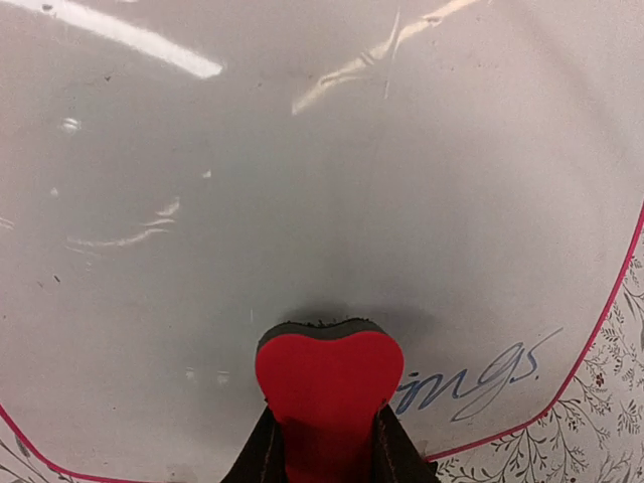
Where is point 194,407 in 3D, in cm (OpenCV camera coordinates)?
(-5.3, 6.9, 12.3)

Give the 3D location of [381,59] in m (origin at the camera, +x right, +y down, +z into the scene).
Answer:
(0.015, -0.047, 0.081)

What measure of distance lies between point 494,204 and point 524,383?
125 mm

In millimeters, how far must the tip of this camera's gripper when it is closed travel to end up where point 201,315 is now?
51

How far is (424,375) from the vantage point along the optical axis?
0.14 m

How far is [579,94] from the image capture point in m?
0.09

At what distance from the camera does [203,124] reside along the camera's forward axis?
0.08m

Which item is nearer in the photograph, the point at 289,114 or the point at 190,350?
the point at 289,114

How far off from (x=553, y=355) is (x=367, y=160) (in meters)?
0.16

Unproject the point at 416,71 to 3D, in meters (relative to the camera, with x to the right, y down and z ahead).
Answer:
(0.025, -0.046, 0.084)

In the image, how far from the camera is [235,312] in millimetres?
106

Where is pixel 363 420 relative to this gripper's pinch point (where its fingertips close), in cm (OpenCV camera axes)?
(0.9, -0.6, -1.3)

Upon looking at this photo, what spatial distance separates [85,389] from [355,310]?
118 millimetres

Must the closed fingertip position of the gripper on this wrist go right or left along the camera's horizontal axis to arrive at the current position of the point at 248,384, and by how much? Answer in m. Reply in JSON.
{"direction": "left", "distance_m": 0.030}

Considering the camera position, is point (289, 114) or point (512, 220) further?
point (512, 220)

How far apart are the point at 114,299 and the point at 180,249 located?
0.104 ft

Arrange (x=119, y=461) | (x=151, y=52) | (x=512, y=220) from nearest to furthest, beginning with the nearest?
(x=151, y=52), (x=512, y=220), (x=119, y=461)

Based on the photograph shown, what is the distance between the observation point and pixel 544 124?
9.7cm

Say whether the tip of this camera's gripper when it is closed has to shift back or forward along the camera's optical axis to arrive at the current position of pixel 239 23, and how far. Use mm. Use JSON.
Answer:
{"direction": "back", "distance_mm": 22}

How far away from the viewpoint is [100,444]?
127 millimetres

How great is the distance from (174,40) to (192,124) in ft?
0.07

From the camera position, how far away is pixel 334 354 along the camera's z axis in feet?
0.26

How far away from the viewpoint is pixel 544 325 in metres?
0.14

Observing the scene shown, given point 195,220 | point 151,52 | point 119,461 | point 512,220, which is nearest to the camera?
point 151,52

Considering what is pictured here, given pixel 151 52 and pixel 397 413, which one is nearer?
pixel 151 52

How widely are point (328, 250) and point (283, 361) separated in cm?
3.7

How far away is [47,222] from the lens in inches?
3.20
